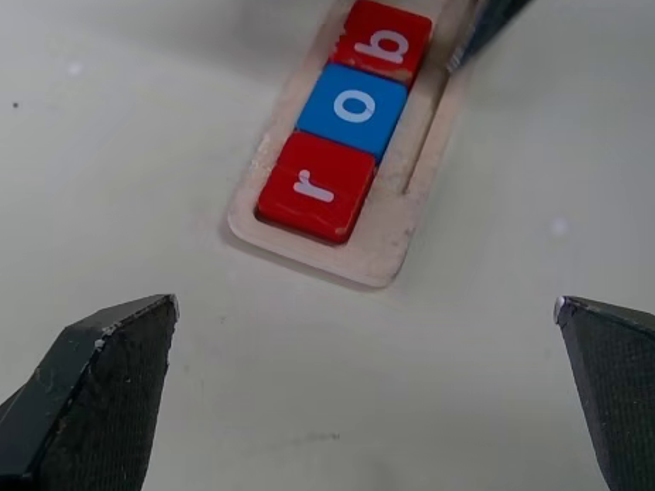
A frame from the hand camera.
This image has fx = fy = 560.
Relative to the camera, the spot at pixel x=432, y=317 sits at a depth of 17.0 cm.
In the depth comparison of the spot at pixel x=388, y=111 and the spot at pixel x=128, y=388, the closer one is the spot at pixel x=128, y=388.
The spot at pixel x=186, y=159 lies at roughly 19.5 cm from the camera.
The estimated depth of the spot at pixel x=232, y=194 from the camera is 18.9 cm.
The spot at pixel x=450, y=302 lies at roughly 17.2 cm from the camera.
The range from the camera to the spot at pixel x=106, y=234 is 18.3 cm.
The Euclidean distance from the spot at pixel x=450, y=302 to the spot at pixel x=186, y=159 measures 10.2 cm.
Measured point to point, the spot at pixel x=106, y=234 and the spot at pixel x=388, y=111 are 10.4 cm apart.
